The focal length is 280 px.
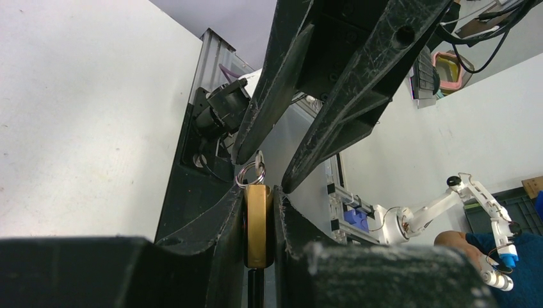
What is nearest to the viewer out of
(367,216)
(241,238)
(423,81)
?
(241,238)

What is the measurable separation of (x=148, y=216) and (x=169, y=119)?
0.193 metres

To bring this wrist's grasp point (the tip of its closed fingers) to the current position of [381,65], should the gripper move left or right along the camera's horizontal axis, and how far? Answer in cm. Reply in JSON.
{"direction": "right", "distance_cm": 5.2}

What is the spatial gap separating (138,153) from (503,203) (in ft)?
7.222

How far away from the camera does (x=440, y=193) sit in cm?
209.8

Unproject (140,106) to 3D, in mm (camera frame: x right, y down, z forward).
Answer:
(-232, -92, 495)

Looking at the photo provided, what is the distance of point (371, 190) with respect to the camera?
8.250 ft

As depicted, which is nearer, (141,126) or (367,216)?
(141,126)

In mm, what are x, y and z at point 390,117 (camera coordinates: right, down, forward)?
(1167, -382, 2663)

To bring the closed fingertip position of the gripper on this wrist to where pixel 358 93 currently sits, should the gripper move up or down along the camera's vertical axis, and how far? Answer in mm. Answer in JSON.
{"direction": "up", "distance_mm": 44}

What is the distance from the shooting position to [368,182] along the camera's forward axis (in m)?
2.559

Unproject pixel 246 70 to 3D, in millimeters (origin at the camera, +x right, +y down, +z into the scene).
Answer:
(-65, -245, 785)

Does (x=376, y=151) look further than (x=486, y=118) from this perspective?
Yes

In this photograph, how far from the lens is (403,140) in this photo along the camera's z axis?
2478mm

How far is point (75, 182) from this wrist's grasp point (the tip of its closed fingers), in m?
0.346

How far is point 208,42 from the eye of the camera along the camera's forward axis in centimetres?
70.1

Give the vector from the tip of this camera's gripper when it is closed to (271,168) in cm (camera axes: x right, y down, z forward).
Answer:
(1.0, 1.1, 56.1)

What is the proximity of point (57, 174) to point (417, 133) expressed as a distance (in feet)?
8.518

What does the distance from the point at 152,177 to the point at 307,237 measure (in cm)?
43.4

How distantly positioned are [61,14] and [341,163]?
8.771 ft

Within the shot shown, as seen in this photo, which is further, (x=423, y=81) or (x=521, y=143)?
(x=521, y=143)

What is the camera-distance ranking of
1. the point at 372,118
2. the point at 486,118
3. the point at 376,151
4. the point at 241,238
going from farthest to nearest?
the point at 376,151 → the point at 486,118 → the point at 372,118 → the point at 241,238

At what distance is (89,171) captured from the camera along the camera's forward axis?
393mm

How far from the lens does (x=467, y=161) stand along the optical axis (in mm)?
2060

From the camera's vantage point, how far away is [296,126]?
0.890 meters

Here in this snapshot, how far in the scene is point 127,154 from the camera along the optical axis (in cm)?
44.3

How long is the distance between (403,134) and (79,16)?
8.363 feet
